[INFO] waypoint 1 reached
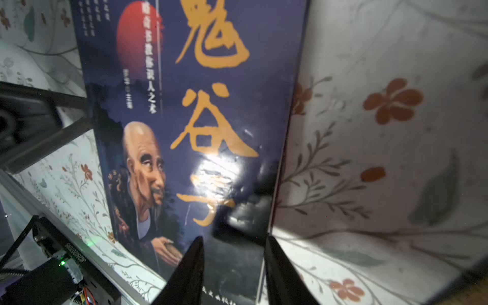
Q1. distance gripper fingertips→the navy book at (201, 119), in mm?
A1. Around 68 mm

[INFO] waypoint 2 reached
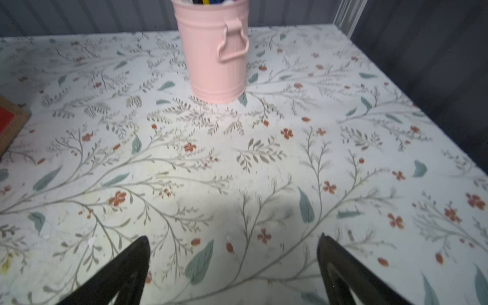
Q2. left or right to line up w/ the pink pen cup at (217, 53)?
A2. Left

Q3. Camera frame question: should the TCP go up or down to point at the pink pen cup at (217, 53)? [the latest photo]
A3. Up

